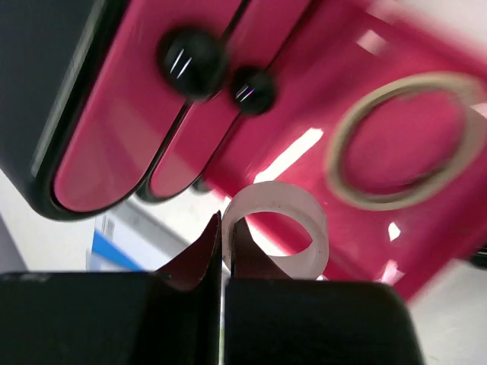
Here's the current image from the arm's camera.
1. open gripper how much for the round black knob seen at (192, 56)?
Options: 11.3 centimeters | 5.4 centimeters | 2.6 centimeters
2.6 centimeters
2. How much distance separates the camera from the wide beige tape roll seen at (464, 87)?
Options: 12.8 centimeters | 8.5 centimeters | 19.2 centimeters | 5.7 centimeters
19.2 centimeters
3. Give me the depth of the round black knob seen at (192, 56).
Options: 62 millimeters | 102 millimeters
102 millimeters
